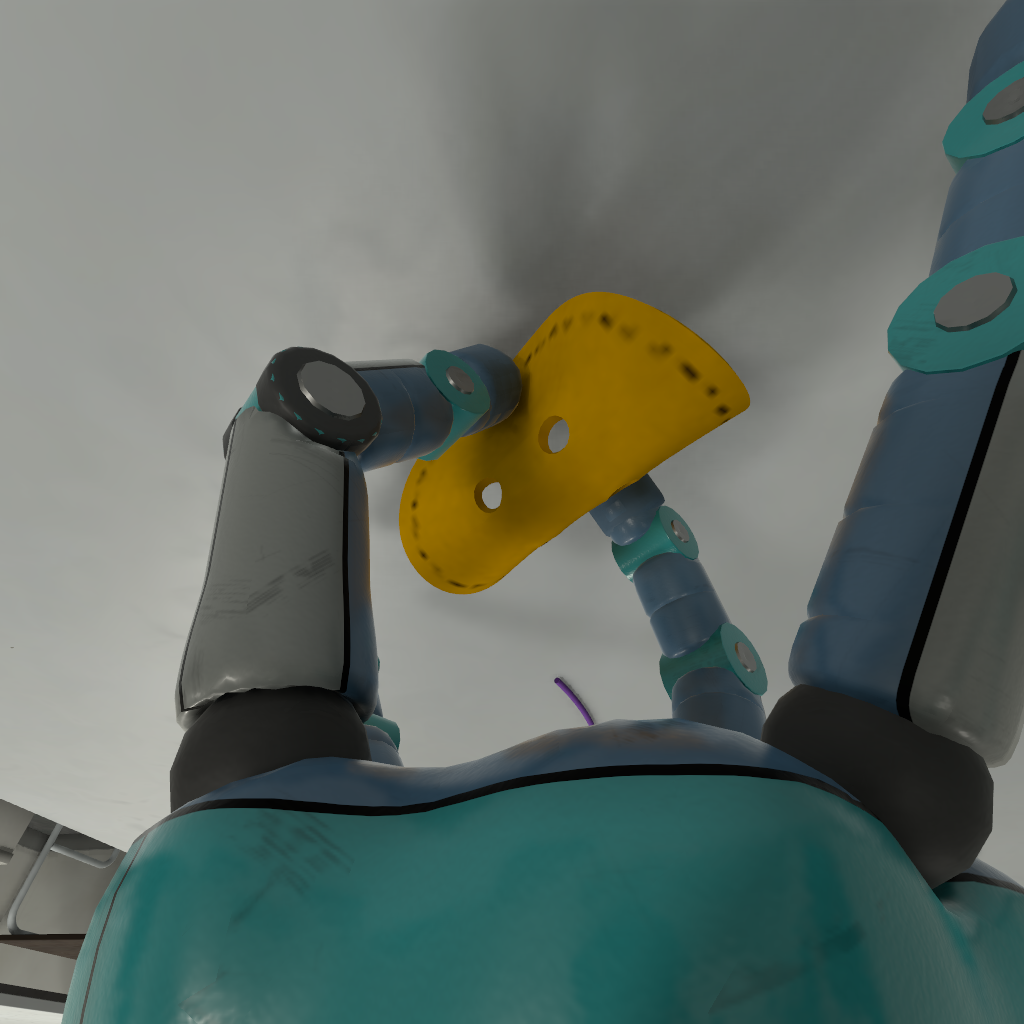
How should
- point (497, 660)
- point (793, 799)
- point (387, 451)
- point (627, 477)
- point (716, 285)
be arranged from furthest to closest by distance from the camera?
1. point (497, 660)
2. point (716, 285)
3. point (627, 477)
4. point (387, 451)
5. point (793, 799)

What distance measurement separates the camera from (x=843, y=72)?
98 mm

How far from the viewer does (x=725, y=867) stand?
2.8 cm

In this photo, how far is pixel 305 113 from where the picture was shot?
105 millimetres

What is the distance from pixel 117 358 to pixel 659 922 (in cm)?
16.5

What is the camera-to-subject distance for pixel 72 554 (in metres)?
0.196

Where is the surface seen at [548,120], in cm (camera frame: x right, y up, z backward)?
(0.7, 7.1, -10.4)

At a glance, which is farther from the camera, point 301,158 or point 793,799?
point 301,158

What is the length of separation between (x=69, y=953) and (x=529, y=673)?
6.832 ft

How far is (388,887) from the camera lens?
33 mm

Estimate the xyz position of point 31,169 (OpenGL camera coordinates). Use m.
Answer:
(-0.094, 0.067, -0.113)

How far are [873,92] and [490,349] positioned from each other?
7.9cm

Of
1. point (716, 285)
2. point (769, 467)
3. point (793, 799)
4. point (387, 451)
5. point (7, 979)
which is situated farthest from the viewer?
point (7, 979)

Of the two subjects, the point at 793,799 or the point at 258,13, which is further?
the point at 258,13

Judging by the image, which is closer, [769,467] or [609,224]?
[609,224]

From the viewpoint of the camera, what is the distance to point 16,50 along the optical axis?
100 millimetres

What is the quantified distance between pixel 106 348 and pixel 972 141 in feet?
0.549

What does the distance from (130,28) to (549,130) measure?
7.2cm

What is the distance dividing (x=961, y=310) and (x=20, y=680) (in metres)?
0.348

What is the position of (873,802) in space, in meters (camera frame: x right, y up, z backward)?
(0.025, -0.020, -0.040)

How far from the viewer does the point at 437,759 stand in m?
0.306

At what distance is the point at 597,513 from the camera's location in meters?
0.127

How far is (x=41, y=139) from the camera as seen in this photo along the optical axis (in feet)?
0.358
